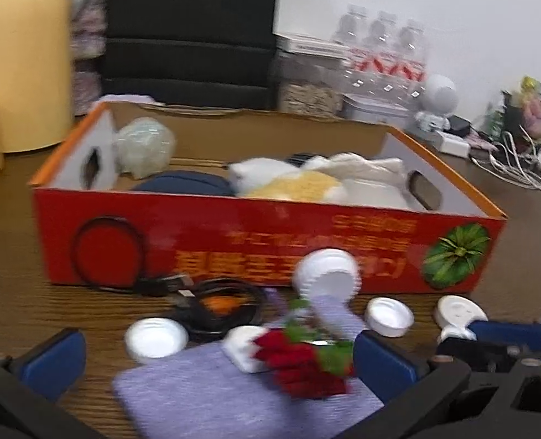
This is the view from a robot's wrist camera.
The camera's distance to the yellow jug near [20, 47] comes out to 14.7 inches.
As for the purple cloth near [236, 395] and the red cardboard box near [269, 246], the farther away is the red cardboard box.
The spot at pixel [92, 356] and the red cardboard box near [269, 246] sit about 4.8 inches from each other.
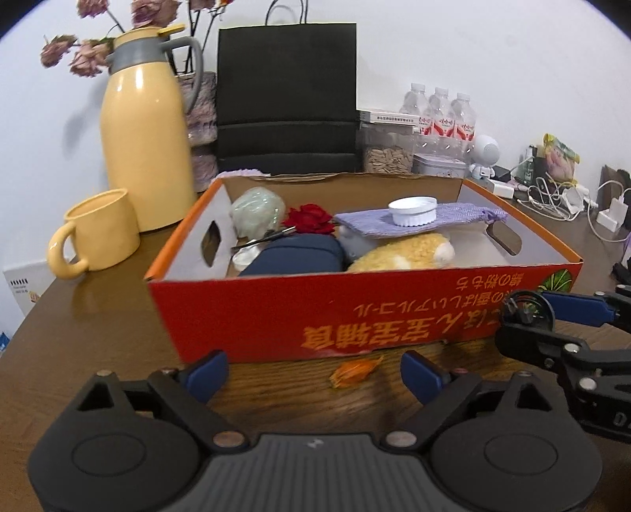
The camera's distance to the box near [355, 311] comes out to 6.5 inches.
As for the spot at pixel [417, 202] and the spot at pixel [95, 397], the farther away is the spot at pixel [417, 202].
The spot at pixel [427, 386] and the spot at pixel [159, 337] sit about 7.7 inches from each other.
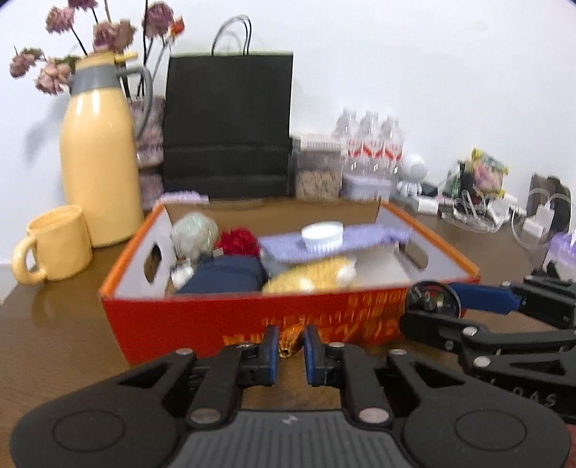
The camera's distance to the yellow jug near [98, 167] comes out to 13.9 inches.
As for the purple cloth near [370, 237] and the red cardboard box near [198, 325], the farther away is the purple cloth.
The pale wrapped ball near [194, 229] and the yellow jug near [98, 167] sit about 7.7 inches from each other.
